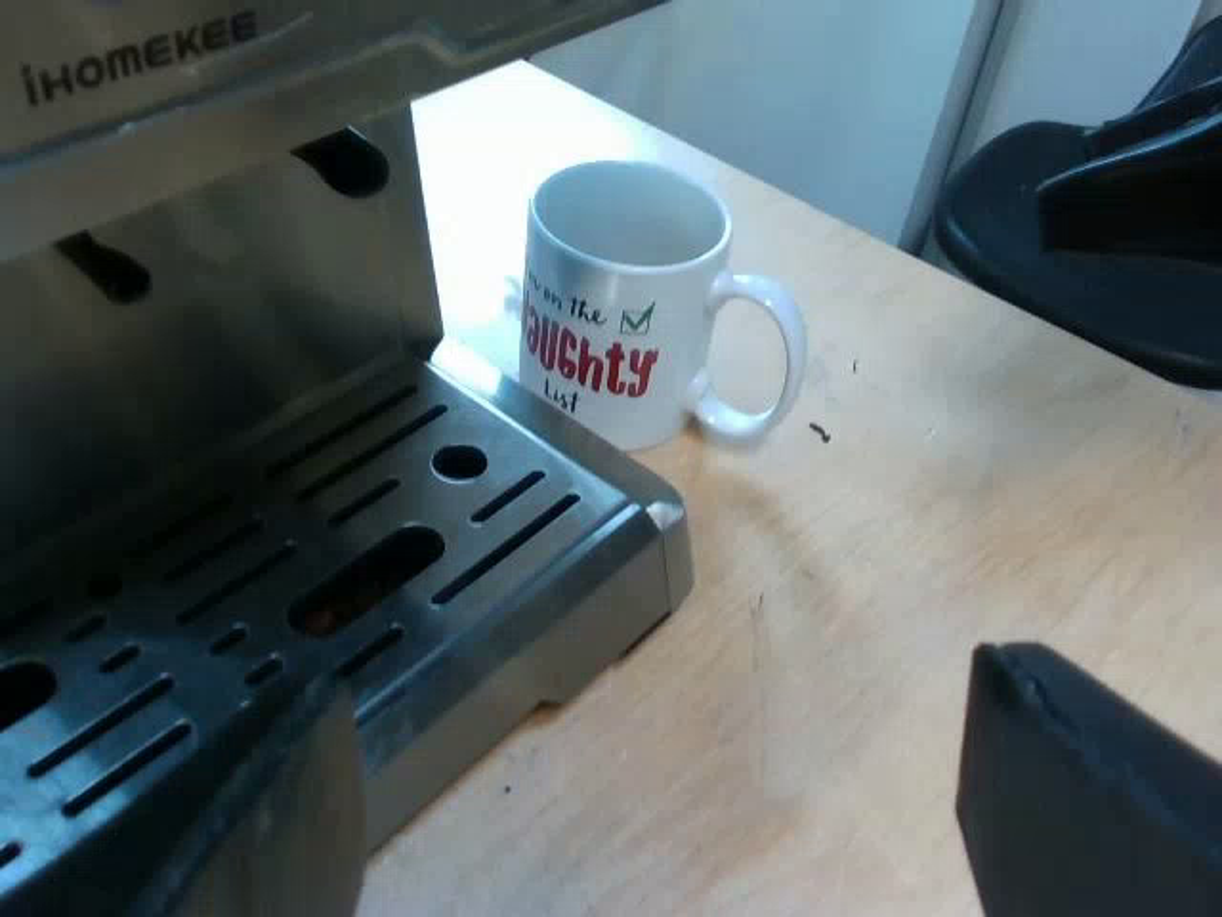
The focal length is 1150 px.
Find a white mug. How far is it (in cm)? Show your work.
Location: (625, 287)
Endpoints: (522, 305), (797, 305)
Apparent size = 797 - 522 = 275 px
Actual size ≈ 10.8 cm
Depth = focal length * actual size / apparent size = 1150 * 10.8 / 275 = 45.2 cm
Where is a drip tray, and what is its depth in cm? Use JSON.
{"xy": [409, 543], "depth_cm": 36.8}
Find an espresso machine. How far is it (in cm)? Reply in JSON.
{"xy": [302, 564], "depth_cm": 35.2}
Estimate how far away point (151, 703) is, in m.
0.312
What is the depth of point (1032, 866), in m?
0.104
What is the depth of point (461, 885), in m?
0.345
